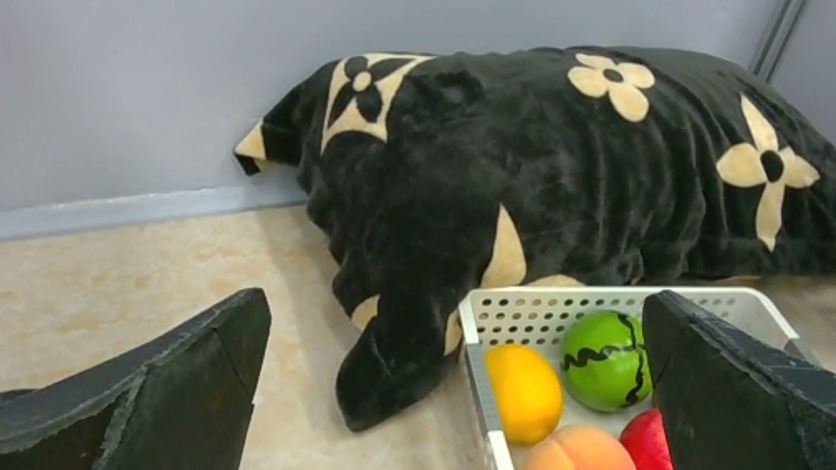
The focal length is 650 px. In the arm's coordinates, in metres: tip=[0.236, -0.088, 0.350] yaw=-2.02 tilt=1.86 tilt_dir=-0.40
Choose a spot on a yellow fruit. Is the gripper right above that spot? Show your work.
Yellow fruit: pixel (527, 384)
Going straight down, the gripper lands: below the picture
Offset right in the picture ≈ 0.088 m
Offset up in the picture ≈ 0.232 m
Picture right, in the arm's axes = (cos(yaw), sin(yaw)) = (cos(-2.02), sin(-2.02)) = (-0.434, -0.901)
Picture up, in the arm's axes = (-sin(yaw), cos(yaw)) = (0.901, -0.434)
Move = offset right × picture right + offset up × picture up = 0.088 × (-0.434, -0.901) + 0.232 × (0.901, -0.434) = (0.171, -0.180) m
Goal = tip + move = (0.236, -0.088) + (0.171, -0.180) = (0.407, -0.268) m
Length of the move = √(0.171² + (-0.180)²) = 0.248 m
Lined up (within 0.02 m)? 0.248 ≥ 0.02, so no
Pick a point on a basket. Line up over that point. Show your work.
Basket: pixel (530, 315)
Going straight down, the gripper lands: below the picture
Offset right in the picture ≈ 0.099 m
Offset up in the picture ≈ 0.318 m
Picture right, in the arm's axes = (cos(yaw), sin(yaw)) = (cos(-2.02), sin(-2.02)) = (-0.434, -0.901)
Picture up, in the arm's axes = (-sin(yaw), cos(yaw)) = (0.901, -0.434)
Move = offset right × picture right + offset up × picture up = 0.099 × (-0.434, -0.901) + 0.318 × (0.901, -0.434) = (0.244, -0.227) m
Goal = tip + move = (0.236, -0.088) + (0.244, -0.227) = (0.480, -0.315) m
Length of the move = √(0.244² + (-0.227)²) = 0.333 m
Lined up to begin with (within 0.02 m)? 0.333 ≥ 0.02, so no
